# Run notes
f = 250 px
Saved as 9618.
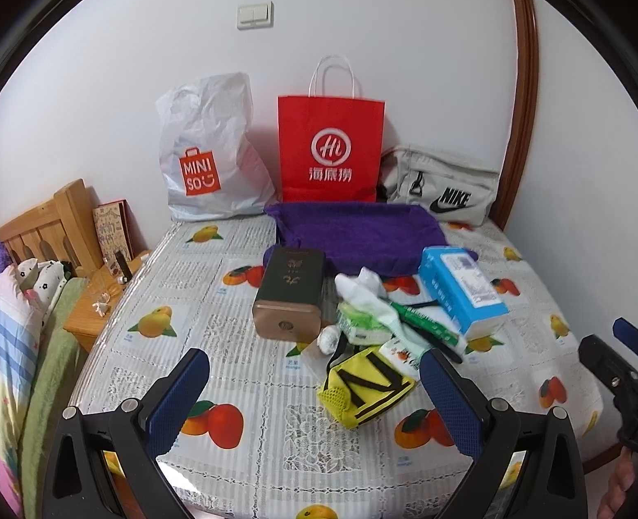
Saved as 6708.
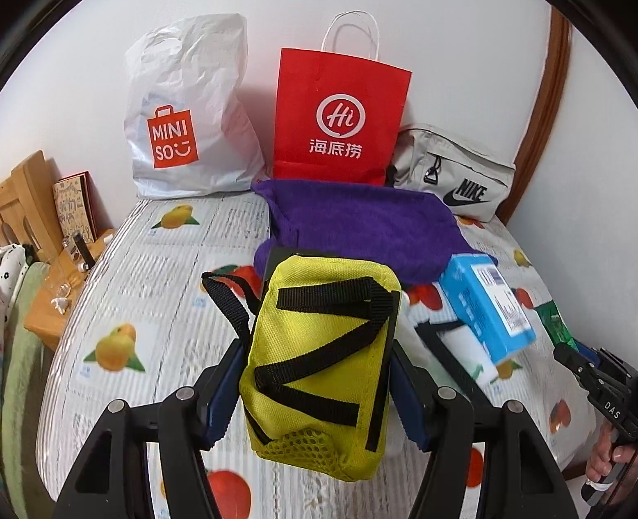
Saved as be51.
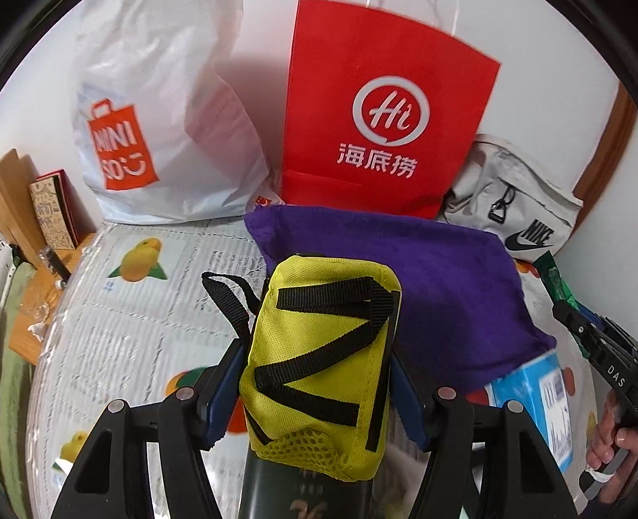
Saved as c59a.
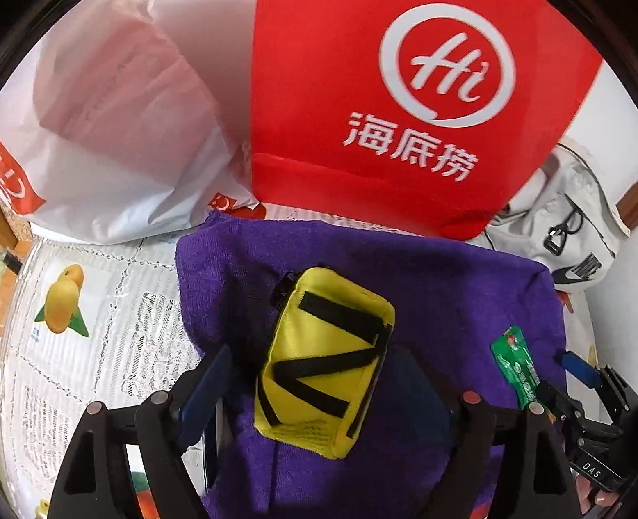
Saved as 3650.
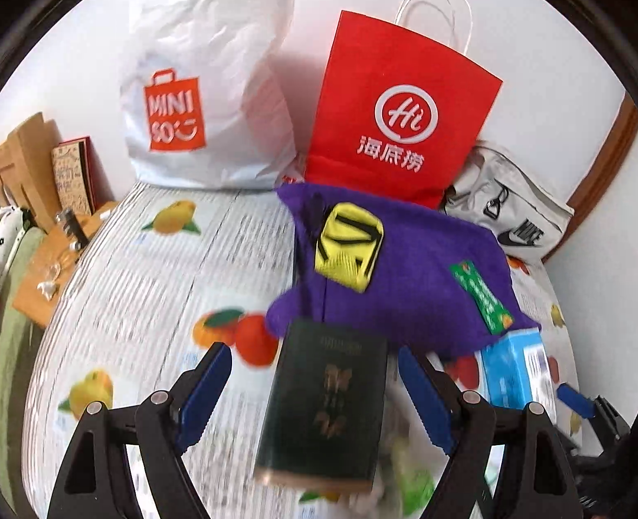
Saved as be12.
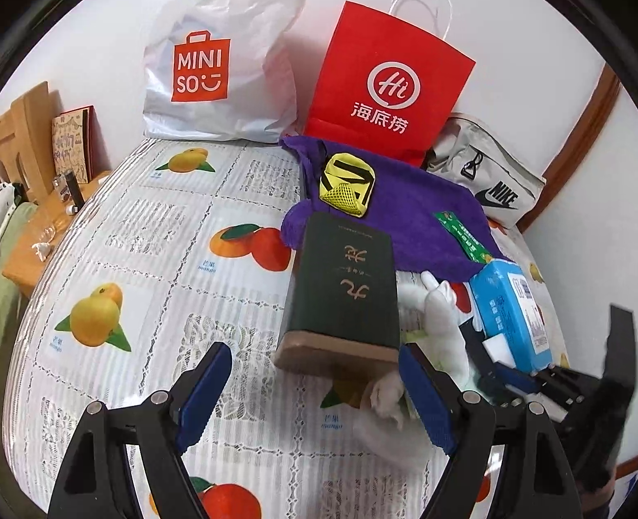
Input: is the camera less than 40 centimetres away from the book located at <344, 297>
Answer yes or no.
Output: Yes
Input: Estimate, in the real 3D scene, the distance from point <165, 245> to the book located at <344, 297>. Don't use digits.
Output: Eighteen centimetres
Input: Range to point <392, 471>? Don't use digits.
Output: Fifteen centimetres
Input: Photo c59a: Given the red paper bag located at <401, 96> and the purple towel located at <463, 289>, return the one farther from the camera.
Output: The purple towel
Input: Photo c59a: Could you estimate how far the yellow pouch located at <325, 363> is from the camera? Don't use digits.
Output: Thirteen centimetres
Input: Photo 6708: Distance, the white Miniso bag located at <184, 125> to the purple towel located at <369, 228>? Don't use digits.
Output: Thirty-four centimetres
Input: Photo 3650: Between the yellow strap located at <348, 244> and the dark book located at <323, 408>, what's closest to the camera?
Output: The dark book
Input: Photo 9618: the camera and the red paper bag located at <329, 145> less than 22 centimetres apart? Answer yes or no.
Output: No
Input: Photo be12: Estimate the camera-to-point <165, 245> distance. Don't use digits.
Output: Twenty-two centimetres
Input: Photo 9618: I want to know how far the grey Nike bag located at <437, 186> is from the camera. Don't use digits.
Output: Fifty-five centimetres
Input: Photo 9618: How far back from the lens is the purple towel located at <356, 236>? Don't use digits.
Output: Fifty-one centimetres
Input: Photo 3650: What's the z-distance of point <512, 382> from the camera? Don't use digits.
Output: Nineteen centimetres
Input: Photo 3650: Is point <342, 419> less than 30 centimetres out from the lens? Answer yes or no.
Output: Yes
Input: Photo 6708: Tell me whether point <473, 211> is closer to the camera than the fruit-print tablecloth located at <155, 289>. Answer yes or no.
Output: No
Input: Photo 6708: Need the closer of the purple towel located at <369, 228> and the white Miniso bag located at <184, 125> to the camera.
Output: The white Miniso bag
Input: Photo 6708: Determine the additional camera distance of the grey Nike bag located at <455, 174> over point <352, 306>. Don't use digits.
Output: Thirty-six centimetres
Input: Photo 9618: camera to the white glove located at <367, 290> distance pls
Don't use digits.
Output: Twenty-nine centimetres
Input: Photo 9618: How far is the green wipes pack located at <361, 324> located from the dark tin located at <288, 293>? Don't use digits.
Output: Nine centimetres
